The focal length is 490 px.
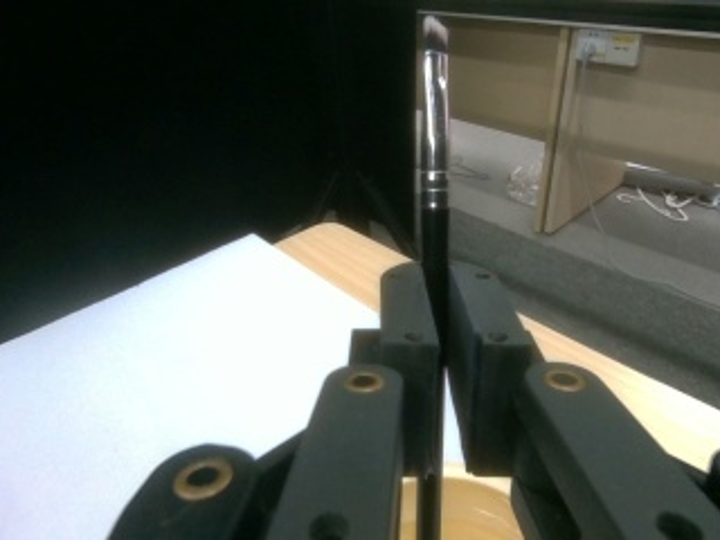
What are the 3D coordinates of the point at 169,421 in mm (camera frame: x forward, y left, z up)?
(321, 122, -98)

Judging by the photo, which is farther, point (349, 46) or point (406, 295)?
point (349, 46)

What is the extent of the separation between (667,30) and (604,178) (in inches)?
48.62

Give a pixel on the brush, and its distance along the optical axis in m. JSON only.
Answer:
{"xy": [430, 169], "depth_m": 0.103}

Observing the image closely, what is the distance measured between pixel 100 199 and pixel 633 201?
6.444ft

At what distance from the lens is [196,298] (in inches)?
16.94

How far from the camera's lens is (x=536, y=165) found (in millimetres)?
2298

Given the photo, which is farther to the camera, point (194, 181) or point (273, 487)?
point (194, 181)

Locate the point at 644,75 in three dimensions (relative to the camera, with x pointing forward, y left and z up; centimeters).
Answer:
(134.7, -81.5, 55.8)

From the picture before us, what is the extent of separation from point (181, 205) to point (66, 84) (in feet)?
0.959

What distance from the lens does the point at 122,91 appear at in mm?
847

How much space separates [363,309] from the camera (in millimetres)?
404

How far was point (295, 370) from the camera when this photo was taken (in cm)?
35.1

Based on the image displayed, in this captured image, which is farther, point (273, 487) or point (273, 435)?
point (273, 435)

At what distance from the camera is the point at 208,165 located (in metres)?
1.031

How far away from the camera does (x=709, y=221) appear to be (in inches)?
71.62

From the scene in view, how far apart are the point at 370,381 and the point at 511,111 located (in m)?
1.819

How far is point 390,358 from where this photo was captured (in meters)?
0.078
